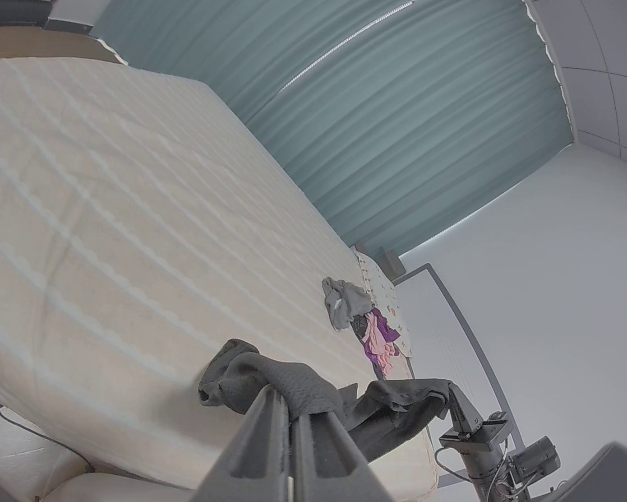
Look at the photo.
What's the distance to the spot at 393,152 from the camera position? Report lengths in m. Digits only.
1.66

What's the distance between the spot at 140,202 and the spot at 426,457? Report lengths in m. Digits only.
1.41

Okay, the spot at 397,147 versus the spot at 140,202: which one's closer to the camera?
spot at 140,202

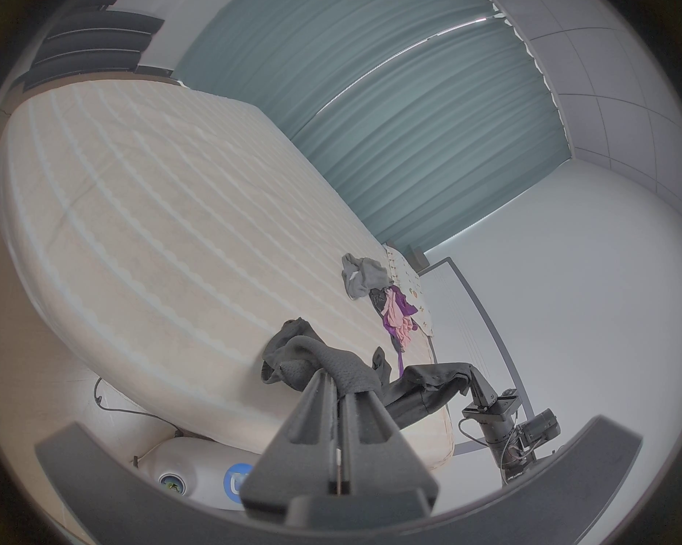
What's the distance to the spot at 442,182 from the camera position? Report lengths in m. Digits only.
1.52

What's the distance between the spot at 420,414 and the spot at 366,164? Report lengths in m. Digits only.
1.72

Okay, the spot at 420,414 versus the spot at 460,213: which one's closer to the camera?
spot at 420,414

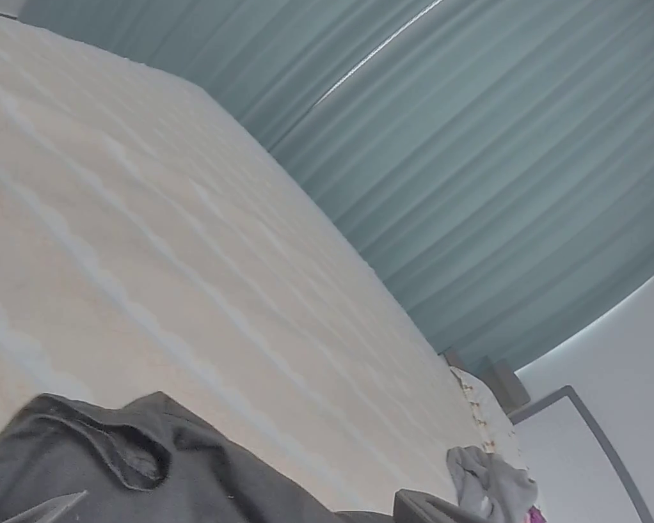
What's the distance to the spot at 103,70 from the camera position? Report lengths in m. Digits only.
0.46

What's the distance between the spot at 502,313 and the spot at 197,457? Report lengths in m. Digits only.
1.81

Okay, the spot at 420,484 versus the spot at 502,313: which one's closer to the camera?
spot at 420,484

